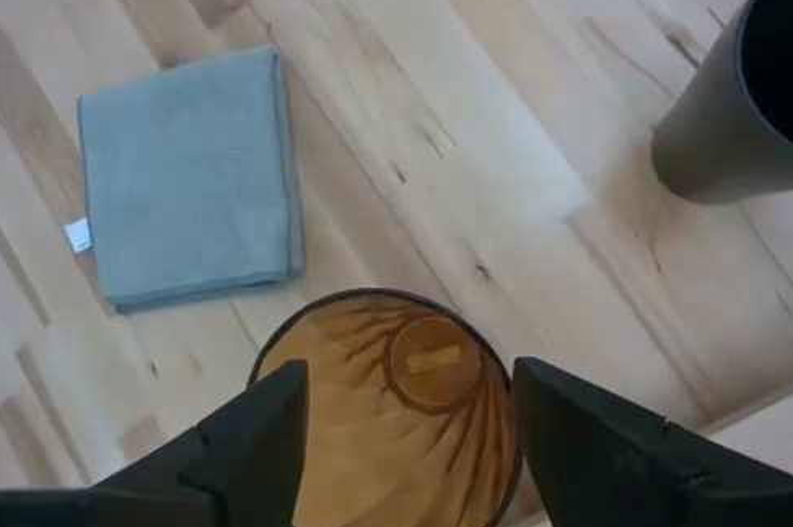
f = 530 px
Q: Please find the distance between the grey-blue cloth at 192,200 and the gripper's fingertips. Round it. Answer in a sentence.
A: Measured at the fingertips, my distance to the grey-blue cloth at 192,200 is 27 centimeters.
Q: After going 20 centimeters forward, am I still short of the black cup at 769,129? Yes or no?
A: No
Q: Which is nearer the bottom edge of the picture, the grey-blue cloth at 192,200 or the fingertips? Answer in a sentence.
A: The fingertips are nearer the bottom of the picture than the grey-blue cloth at 192,200.
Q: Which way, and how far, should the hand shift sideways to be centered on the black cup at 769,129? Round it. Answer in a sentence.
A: Seen from the wrist camera, the black cup at 769,129 is offset from the fingertips by 11 centimeters to the right.
